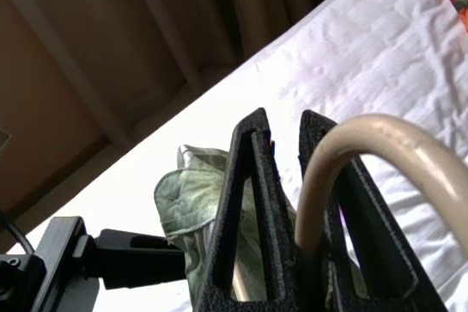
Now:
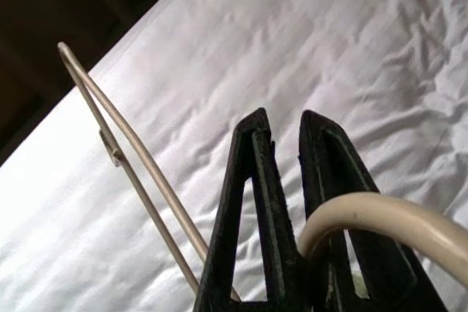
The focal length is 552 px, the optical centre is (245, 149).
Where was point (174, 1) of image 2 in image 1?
[247, 73]
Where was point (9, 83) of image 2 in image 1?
[83, 121]
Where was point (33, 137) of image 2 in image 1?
[118, 168]
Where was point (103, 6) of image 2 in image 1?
[175, 66]
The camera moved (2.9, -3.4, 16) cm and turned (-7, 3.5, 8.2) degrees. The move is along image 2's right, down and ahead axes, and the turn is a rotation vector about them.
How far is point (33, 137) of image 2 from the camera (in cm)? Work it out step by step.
Same point in image 1: (118, 168)
Lens distortion: small
With the camera's turn undone = (118, 168) rotated by (7, -3.5, -8.2) degrees = (81, 121)
Parallax in x = 81 - 33 = 48 px
Pixels from centre = 81 - 245 = -164 px
Depth = (focal length * move right - pixels from centre * move ahead) / parallax = (552 * 2.9 - (-164) * 16) / 48 = (1600.8 - (-2624)) / 48 = 4224.8 / 48 = 88.0 cm
